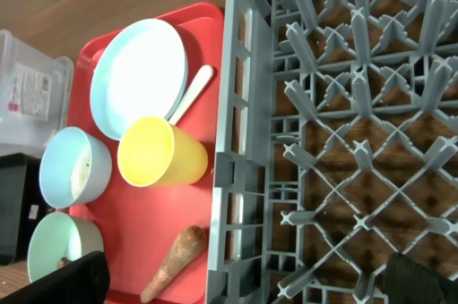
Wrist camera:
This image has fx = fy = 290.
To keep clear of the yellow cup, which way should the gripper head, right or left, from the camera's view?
Right
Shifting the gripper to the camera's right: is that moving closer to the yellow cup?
No
